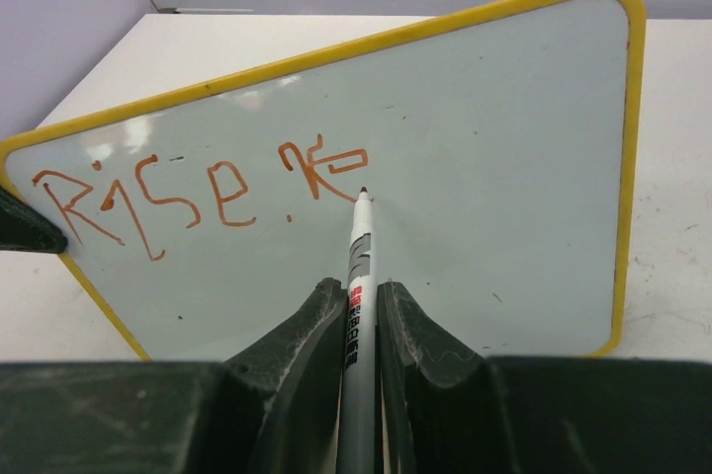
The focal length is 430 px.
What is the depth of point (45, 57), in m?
0.65
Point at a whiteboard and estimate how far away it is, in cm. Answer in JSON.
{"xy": [465, 113], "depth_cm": 18.5}
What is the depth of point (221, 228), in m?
0.23
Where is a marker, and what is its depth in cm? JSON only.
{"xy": [360, 367], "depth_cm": 10.7}
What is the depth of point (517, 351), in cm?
26.2
